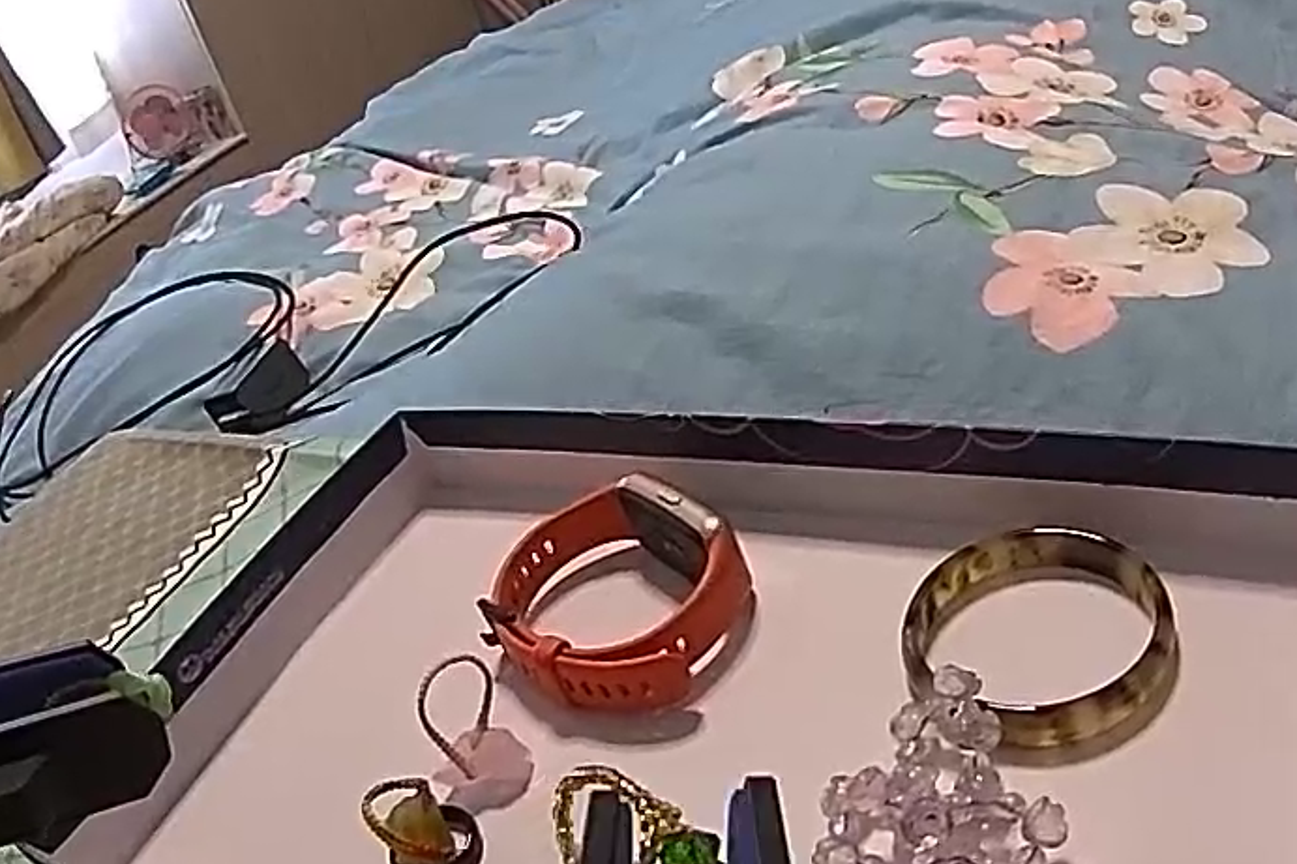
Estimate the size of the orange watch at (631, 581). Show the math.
Physical size ≈ 6.0 cm
Opposite edges: (548, 692), (694, 499)
Size in pixels = √((694 - 548)² + (692 - 499)²) = 242 px
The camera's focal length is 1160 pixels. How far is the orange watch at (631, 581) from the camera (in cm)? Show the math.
Distance = focal length × physical size / size in pixels = 1160 × 6.0 / 242 = 28.8 cm
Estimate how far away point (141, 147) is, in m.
2.329
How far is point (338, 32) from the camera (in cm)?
247.7
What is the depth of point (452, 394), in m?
0.578
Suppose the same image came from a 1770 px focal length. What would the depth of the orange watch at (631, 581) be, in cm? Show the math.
Distance = focal length × physical size / size in pixels = 1770 × 6.0 / 242 = 43.9 cm
